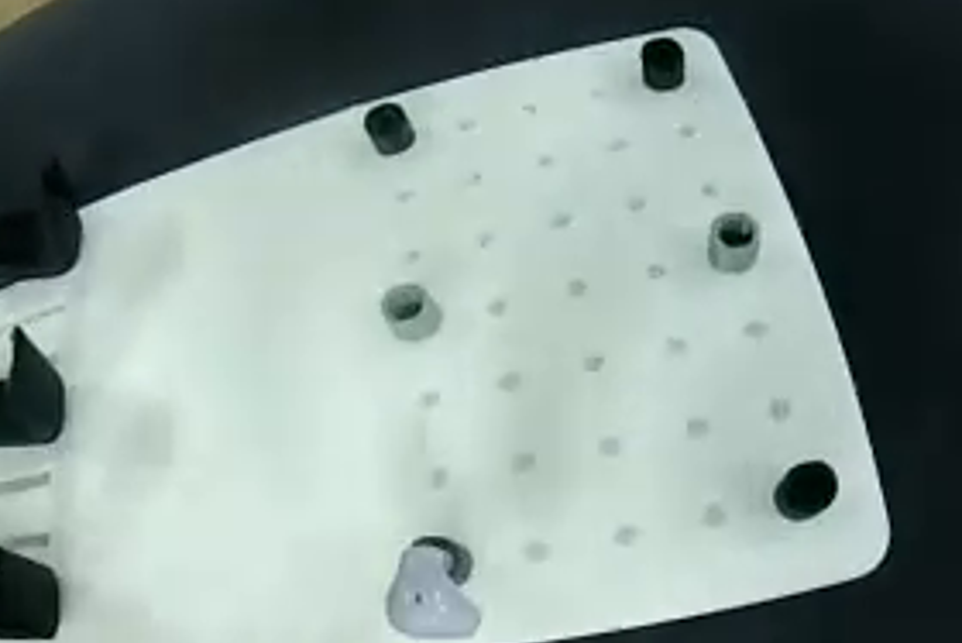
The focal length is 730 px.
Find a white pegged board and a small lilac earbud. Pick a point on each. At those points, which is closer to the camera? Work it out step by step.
White pegged board: pixel (551, 318), depth ~ 17.1 cm
Small lilac earbud: pixel (424, 596), depth ~ 12.8 cm
Comparison: 12.8 < 17.1
Closer to the camera: small lilac earbud
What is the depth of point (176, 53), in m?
0.253
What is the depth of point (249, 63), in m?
0.237
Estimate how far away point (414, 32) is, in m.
0.218
